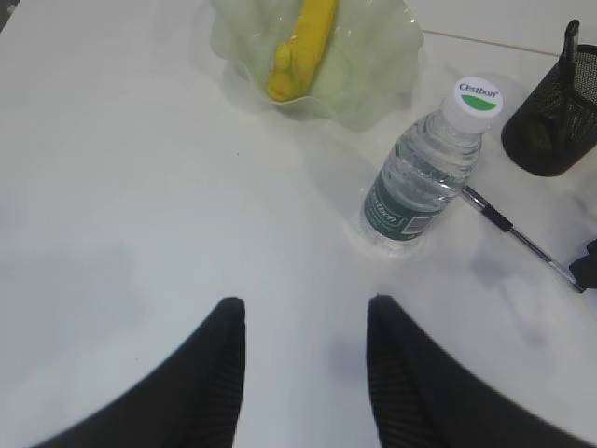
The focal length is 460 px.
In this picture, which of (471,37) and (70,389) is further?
(471,37)

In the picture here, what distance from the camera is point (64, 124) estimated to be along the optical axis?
0.434 metres

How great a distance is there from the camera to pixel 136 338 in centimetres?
35.0

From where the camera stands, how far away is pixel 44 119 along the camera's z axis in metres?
0.433

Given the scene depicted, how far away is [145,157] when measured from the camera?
1.406 feet

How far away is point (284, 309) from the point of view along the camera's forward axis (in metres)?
0.375

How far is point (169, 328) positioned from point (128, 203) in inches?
4.67

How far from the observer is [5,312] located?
13.69 inches

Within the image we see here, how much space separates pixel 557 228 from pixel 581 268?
0.156 feet

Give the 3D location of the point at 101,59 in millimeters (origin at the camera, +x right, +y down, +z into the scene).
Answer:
(-204, -155, 477)

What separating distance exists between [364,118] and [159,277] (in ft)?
0.860

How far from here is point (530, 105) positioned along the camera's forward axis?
455 millimetres

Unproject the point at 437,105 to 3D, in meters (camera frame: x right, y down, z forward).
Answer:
(0.153, -0.115, 0.510)

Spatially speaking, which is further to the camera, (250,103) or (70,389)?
(250,103)

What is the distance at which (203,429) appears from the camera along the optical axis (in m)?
0.077

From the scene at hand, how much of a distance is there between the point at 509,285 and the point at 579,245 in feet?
0.302

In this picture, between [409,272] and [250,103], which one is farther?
[250,103]

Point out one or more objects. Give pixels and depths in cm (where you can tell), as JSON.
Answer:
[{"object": "upright water bottle", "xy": [424, 172]}, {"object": "pen holder", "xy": [554, 127], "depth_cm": 43.4}]
